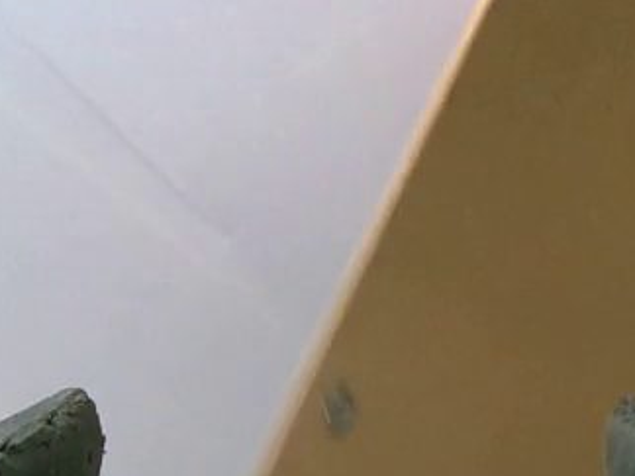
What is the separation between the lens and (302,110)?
2.295ft

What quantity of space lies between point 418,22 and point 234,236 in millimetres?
235

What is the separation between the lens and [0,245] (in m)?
0.63

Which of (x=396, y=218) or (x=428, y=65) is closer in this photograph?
(x=396, y=218)

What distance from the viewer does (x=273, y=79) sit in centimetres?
68.1

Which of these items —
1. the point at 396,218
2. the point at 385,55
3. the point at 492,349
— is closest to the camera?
the point at 396,218

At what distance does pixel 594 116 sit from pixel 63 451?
138mm

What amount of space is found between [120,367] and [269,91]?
25.4 centimetres

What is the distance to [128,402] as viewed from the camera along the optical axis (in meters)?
0.71

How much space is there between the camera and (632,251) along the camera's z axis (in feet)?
0.77

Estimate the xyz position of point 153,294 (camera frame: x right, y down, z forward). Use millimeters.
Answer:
(-131, 47, 691)

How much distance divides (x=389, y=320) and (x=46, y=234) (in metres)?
0.47

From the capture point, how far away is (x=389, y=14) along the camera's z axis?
0.71 m

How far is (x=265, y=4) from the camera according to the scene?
66.3cm

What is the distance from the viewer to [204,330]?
2.357ft

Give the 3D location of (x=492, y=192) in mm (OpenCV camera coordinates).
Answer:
(43, -11, 208)

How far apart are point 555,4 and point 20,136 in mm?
511

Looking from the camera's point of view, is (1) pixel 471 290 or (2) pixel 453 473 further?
(2) pixel 453 473

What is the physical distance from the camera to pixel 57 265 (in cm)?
65.3

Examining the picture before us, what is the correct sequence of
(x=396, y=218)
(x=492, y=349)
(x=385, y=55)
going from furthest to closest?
(x=385, y=55) > (x=492, y=349) > (x=396, y=218)

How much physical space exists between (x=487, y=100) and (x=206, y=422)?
605 mm

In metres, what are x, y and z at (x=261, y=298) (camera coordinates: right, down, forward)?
(-0.047, 0.053, 0.733)
